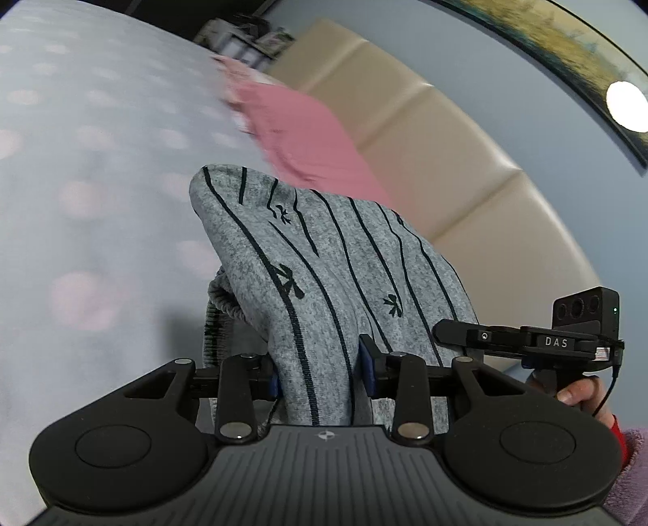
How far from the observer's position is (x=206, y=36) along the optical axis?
4.925 ft

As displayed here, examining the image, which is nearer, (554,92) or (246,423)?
(246,423)

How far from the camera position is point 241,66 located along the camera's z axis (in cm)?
106.6

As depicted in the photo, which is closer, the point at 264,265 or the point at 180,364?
the point at 180,364

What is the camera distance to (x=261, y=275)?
123 millimetres

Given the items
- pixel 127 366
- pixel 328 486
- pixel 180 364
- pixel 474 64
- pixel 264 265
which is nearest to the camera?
pixel 328 486

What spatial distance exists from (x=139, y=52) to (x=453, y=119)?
3.483 feet

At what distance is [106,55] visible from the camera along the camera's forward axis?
0.495 meters

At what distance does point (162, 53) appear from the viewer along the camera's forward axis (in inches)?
29.36

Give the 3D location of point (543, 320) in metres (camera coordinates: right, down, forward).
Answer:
(0.658, 0.147, 0.736)

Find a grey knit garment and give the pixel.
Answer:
[324, 259]

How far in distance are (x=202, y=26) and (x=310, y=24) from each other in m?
0.761

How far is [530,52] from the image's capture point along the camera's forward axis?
2.471 ft

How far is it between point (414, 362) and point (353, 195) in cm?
74.9

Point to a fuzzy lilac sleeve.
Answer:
(632, 474)

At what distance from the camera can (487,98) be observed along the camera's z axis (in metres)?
0.890

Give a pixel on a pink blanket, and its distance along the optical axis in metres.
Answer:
[300, 134], 0.814 metres

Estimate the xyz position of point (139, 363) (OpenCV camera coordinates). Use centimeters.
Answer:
(-18.2, 9.0, 25.2)

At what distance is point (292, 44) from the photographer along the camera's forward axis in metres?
1.354

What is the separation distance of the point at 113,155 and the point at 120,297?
0.843ft

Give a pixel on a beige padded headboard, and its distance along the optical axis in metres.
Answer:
[466,174], 0.868 metres
